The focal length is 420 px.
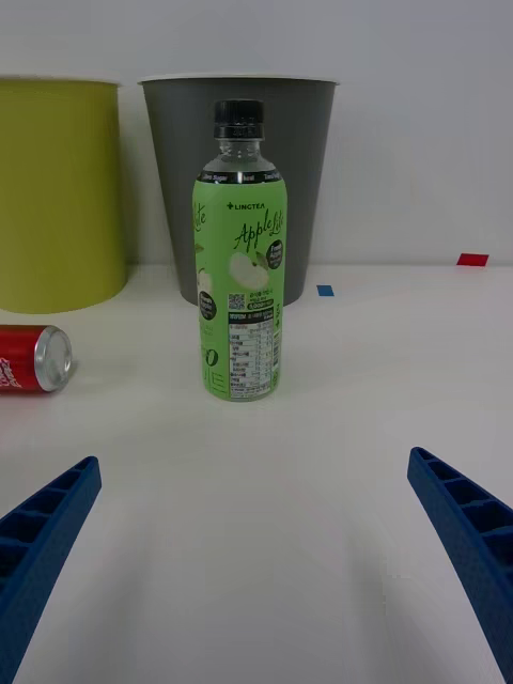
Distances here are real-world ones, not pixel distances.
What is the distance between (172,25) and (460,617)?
23.70 inches

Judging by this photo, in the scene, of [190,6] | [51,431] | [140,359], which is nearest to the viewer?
[51,431]

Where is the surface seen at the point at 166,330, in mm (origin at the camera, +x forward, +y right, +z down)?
(442, -94, -13)

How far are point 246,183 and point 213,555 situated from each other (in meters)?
0.214

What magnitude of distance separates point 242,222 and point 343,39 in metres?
0.381

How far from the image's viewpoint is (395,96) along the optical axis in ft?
1.714

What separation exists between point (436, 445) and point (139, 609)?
213 millimetres

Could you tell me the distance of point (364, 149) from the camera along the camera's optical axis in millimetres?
554

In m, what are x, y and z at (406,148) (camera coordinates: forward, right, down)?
(0.555, 0.202, -0.260)

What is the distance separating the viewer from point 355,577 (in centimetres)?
20.9

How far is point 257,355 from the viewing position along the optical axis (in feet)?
1.028

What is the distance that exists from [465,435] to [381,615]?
0.511 ft

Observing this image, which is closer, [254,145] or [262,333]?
[254,145]

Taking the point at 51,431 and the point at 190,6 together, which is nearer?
the point at 51,431

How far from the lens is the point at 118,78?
503mm

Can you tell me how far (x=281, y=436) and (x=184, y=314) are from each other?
0.225m

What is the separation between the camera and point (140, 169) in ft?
1.827

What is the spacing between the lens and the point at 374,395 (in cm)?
34.5

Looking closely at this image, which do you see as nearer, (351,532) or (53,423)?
(351,532)

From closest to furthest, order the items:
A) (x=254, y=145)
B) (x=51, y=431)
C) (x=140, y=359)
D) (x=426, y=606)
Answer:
(x=426, y=606) → (x=254, y=145) → (x=51, y=431) → (x=140, y=359)

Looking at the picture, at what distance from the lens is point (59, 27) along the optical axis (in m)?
0.476

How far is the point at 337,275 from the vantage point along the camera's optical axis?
596mm

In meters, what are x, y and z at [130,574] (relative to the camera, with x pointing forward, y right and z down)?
(0.210, -0.063, 0.117)
